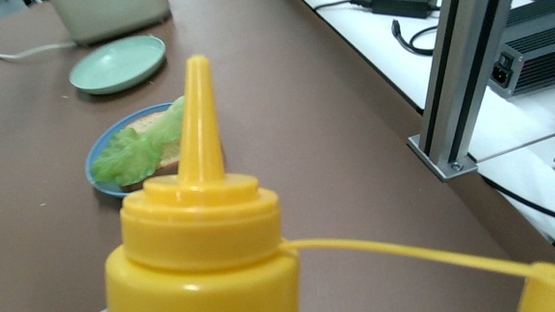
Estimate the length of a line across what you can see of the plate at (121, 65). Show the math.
Actual span ≈ 20.1 cm
Edge pixels: (71, 83), (165, 48)
Span in pixels = √((165 - 71)² + (83 - 48)²) = 100 px
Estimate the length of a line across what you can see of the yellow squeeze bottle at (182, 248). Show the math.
Actual span ≈ 4.3 cm
Edge pixels: (117, 248), (281, 248)
Span in pixels = 281 - 117 = 164 px
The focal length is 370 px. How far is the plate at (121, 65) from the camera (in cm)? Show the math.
Distance = focal length · actual span / span in pixels = 370 · 20.1 / 100 = 74.4 cm
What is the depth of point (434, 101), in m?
0.386
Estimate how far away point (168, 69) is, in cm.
74.5
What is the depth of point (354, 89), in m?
0.571
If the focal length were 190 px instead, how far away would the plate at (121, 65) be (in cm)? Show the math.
Distance = focal length · actual span / span in pixels = 190 · 20.1 / 100 = 38.2 cm
